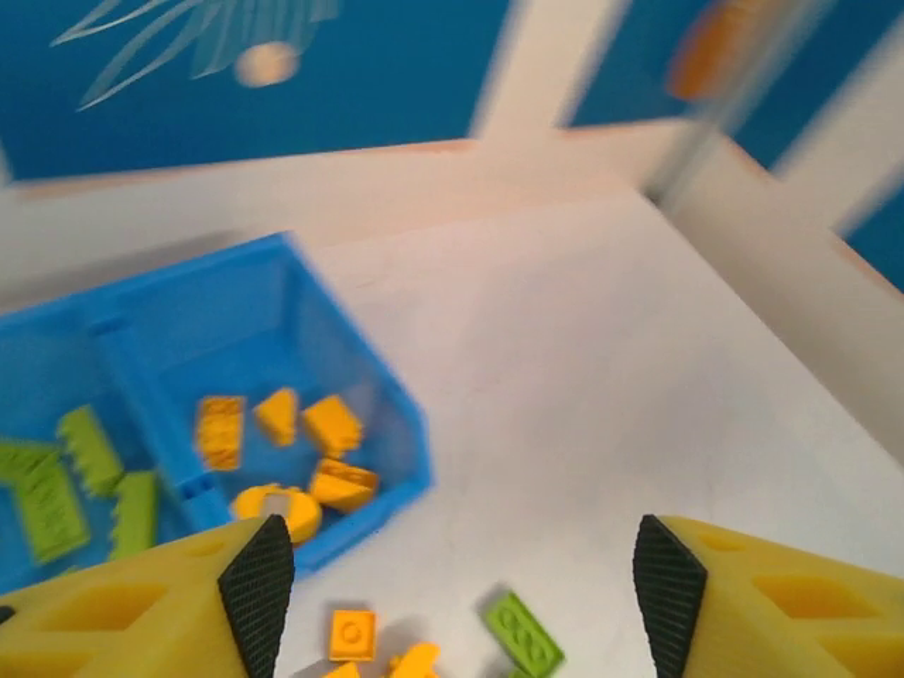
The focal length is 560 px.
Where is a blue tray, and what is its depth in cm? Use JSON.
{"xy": [240, 321], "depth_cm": 50.0}
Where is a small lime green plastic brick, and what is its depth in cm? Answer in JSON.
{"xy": [133, 536], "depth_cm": 37.4}
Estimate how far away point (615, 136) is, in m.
0.739
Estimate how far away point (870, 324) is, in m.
0.694
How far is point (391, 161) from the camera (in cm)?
57.8
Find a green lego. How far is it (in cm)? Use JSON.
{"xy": [95, 459], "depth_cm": 39.6}
